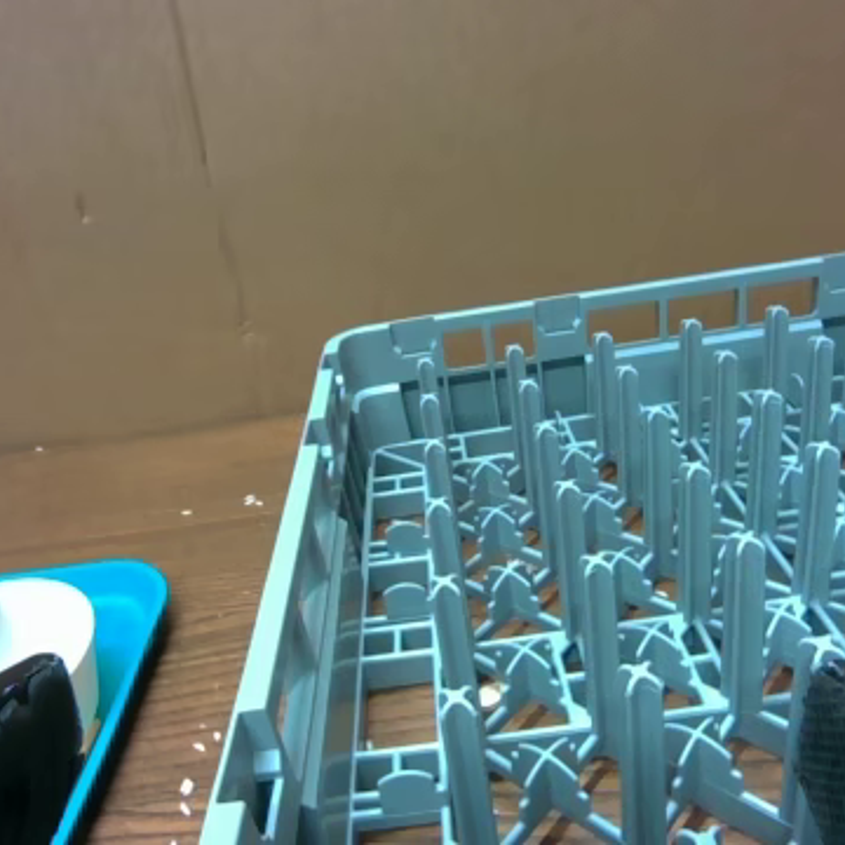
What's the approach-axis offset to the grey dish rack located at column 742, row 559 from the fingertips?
About 14.7 cm.

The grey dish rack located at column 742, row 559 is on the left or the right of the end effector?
Right.

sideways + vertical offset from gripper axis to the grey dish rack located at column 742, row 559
10.4 cm right, 8.1 cm down.

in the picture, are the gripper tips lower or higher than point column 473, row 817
Higher.

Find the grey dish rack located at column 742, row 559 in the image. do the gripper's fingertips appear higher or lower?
Lower.

